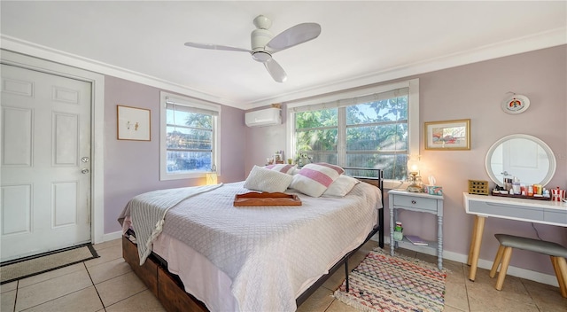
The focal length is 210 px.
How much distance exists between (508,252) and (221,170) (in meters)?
4.17

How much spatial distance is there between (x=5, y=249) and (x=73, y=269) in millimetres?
885

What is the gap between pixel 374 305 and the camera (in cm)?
166

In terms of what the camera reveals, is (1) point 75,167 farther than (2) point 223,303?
Yes

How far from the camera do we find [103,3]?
5.44 ft

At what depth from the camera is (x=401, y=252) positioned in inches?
104

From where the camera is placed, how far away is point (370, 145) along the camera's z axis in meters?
3.10

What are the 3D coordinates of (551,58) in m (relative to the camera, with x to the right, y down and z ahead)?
(2.63, -0.96, 2.02)

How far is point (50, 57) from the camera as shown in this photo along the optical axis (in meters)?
2.45

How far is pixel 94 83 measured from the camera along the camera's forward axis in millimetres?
2779

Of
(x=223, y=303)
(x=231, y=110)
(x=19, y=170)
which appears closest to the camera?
(x=223, y=303)

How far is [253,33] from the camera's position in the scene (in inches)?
71.2

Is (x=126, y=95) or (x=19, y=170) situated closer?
(x=19, y=170)

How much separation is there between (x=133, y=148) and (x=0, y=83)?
4.53 ft

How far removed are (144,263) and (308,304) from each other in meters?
1.47

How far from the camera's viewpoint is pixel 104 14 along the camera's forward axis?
1783 mm

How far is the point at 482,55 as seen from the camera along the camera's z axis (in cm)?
229

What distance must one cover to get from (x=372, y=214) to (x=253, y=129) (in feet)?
10.2

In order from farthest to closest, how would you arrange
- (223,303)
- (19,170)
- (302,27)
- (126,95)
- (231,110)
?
(231,110) > (126,95) > (19,170) > (302,27) > (223,303)

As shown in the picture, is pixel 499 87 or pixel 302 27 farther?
pixel 499 87

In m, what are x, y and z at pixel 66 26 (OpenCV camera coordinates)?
(-2.07, -1.24, 1.96)

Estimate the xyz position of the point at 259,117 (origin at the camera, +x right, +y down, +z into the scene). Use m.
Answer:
(-0.51, -0.80, 4.25)

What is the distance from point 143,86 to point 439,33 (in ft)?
12.8
